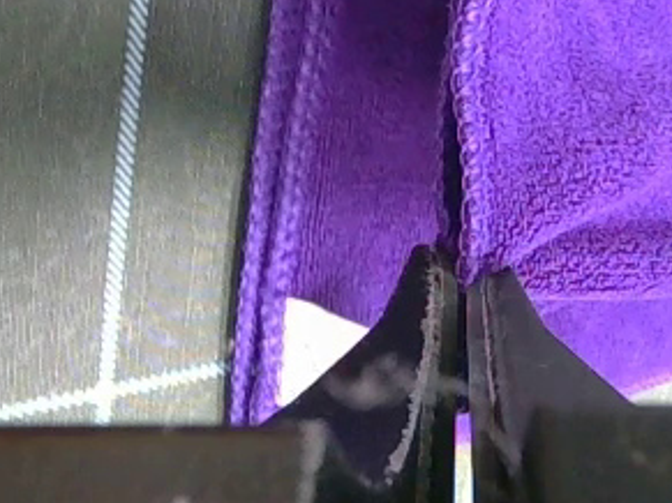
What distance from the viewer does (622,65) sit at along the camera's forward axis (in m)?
0.163

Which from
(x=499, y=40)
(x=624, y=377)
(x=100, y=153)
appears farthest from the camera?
(x=624, y=377)

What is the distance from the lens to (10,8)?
144mm

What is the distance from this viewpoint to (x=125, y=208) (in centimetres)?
16.9

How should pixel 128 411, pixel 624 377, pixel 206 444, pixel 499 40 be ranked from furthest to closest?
pixel 624 377, pixel 128 411, pixel 499 40, pixel 206 444

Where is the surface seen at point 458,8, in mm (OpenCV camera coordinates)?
(19, -37, 135)

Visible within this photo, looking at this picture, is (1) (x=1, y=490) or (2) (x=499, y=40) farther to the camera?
(2) (x=499, y=40)

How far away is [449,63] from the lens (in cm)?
13.6

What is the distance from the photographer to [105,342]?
0.178m

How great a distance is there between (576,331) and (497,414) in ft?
0.441

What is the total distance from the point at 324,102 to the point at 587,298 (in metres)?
0.061

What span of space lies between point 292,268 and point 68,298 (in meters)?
0.040

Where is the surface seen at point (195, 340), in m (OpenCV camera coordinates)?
(-0.027, 0.017, 0.189)

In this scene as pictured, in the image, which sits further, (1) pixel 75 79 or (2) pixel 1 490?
(1) pixel 75 79

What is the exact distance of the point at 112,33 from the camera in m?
0.154

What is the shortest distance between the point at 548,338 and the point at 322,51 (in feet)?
0.268

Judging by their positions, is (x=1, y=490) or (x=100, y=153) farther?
(x=100, y=153)

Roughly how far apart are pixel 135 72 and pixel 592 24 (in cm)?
8.1

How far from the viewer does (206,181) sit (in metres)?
0.175

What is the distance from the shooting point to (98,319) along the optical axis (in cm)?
17.6

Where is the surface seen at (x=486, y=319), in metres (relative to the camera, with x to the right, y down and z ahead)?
(0.018, 0.008, 0.111)

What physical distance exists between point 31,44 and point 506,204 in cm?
7.9

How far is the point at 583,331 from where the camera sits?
0.695ft
